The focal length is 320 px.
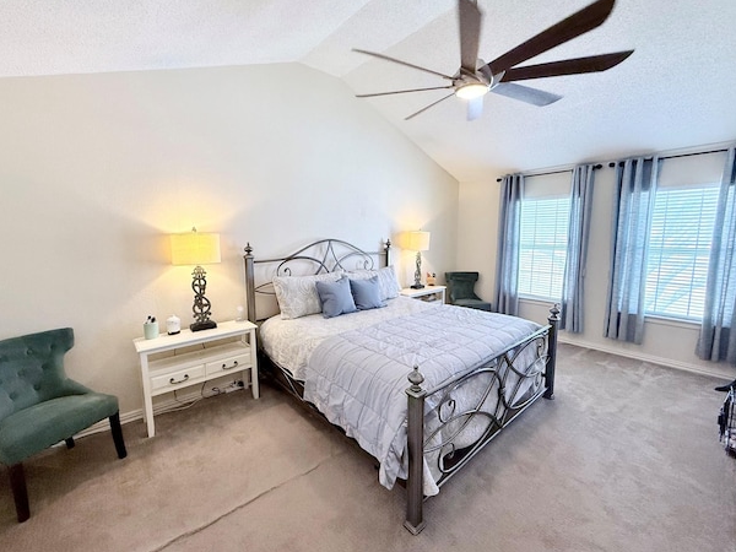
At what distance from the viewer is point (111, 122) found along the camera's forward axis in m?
2.42

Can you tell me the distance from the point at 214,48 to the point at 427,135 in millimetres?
2808

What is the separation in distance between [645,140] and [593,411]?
291cm

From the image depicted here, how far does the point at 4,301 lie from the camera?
2143 millimetres

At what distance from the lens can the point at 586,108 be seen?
10.5ft

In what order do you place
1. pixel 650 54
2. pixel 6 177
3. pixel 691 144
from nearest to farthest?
pixel 6 177
pixel 650 54
pixel 691 144

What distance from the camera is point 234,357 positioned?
2822 millimetres

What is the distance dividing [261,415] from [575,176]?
4.57m

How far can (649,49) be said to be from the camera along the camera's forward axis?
242cm

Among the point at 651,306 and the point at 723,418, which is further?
the point at 651,306

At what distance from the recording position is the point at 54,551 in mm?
1574

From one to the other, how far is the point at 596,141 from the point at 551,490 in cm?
362

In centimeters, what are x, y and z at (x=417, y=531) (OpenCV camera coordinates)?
(25, 128, 166)

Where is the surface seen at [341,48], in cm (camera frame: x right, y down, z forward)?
(-25, -212, 299)

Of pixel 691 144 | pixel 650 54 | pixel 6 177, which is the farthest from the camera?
pixel 691 144

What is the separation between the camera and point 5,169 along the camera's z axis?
2077 mm

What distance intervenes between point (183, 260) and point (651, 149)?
4.90 metres

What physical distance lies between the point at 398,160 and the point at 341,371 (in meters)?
3.30

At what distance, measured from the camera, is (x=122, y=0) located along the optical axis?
159 centimetres

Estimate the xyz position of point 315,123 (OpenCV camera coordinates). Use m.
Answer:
(-0.58, -1.70, 3.57)

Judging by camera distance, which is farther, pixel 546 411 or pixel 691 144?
pixel 691 144

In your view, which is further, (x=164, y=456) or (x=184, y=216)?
(x=184, y=216)

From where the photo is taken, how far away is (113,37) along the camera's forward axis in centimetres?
192
